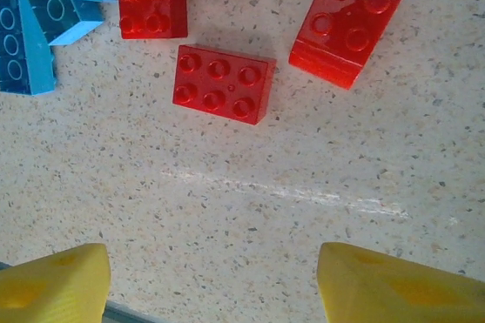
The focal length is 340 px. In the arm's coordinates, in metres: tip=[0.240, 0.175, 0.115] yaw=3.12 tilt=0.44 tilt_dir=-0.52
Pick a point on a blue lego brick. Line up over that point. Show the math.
Blue lego brick: pixel (23, 56)
Spot straight below the gripper: (286, 150)
Offset right in the picture: about -0.171 m
Offset up in the picture: about 0.052 m
Picture right, in the arm's axes = (cos(yaw), sin(yaw)) = (cos(3.12), sin(3.12)) = (-1.000, 0.022)
Picture up, in the arm's axes = (-sin(yaw), cos(yaw)) = (-0.022, -1.000)
Move = offset right * picture right + offset up * picture up = -0.171 * (-1.000, 0.022) + 0.052 * (-0.022, -1.000) = (0.170, -0.056) m
Target = tip + move = (0.240, 0.175) + (0.170, -0.056) = (0.410, 0.119) m
Length of the move = sqrt(0.170^2 + (-0.056)^2) = 0.179 m
Lined up already (within 0.02 m)? 0.179 >= 0.02, so no
